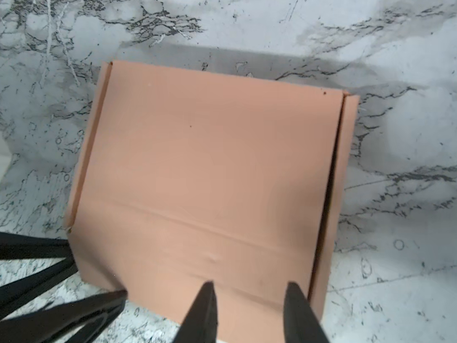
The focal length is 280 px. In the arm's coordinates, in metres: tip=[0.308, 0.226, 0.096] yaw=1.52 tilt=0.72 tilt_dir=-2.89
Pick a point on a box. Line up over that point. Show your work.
Box: at (206, 193)
Where the gripper would land: (278, 273)
Error right in the picture ≈ -0.039 m
Error up in the picture ≈ 0.036 m
Picture right, in the arm's axes = (cos(yaw), sin(yaw)) = (cos(1.52), sin(1.52)) = (0.051, 0.999)
Picture up, in the arm's axes = (-sin(yaw), cos(yaw)) = (-0.999, 0.051)
Move = error right × picture right + error up × picture up = -0.039 × (0.051, 0.999) + 0.036 × (-0.999, 0.051) = (-0.038, -0.037) m
Goal = tip + move = (0.308, 0.226) + (-0.038, -0.037) = (0.270, 0.189) m
Length of the move = √((-0.038)² + (-0.037)²) = 0.053 m
Lined up before the move (within 0.02 m)? 0.053 ≥ 0.02, so no
